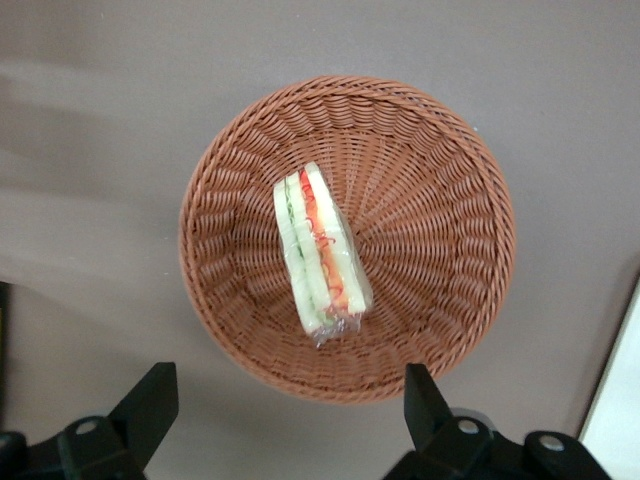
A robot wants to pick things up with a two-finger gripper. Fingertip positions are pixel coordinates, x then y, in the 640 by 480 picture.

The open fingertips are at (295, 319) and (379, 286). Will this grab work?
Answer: Yes

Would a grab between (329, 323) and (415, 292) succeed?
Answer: No

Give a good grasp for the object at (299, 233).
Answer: [[287, 301], [362, 248]]

